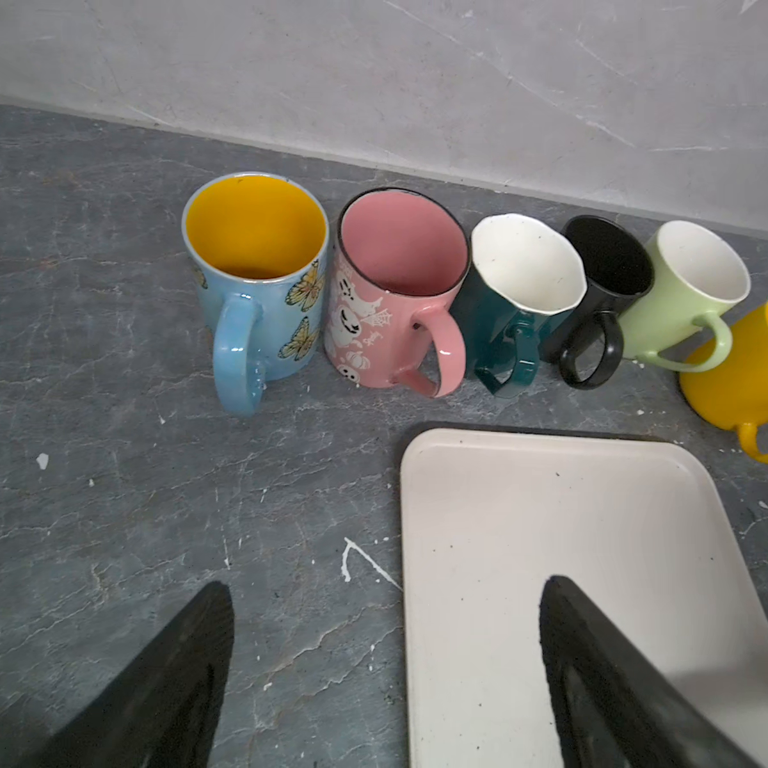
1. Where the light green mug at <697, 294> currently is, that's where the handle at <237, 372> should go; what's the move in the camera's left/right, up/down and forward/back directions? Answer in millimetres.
323 mm to the right, then 54 mm up, then 97 mm forward
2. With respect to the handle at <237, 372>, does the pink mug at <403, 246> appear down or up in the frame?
up
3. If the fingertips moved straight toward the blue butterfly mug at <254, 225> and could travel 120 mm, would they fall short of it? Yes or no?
yes
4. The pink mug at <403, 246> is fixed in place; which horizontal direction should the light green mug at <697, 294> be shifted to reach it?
left
